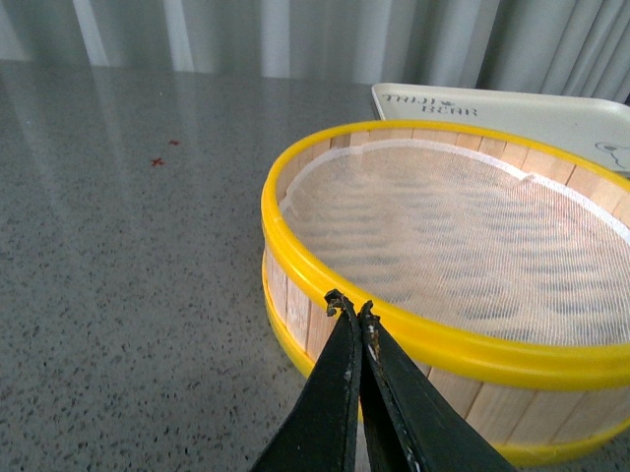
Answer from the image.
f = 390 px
Prompt: Of the two, the surface at <137, 433> and the surface at <271, 112>, which is closest to the camera?
Response: The surface at <137, 433>

Prompt: Estimate the camera's range to the surface at <624, 298>. Answer in m.
Response: 0.198m

Prompt: the depth at the surface at <309, 409>? Answer in m.
Response: 0.066m

Prompt: Find the depth of the surface at <82, 206>. Answer in m.
Response: 0.294m

Prompt: Depth estimate for the surface at <351, 214>, please. Answer in m.
Response: 0.251m

Prompt: the depth at the surface at <92, 292>? Answer in m.
Response: 0.221m

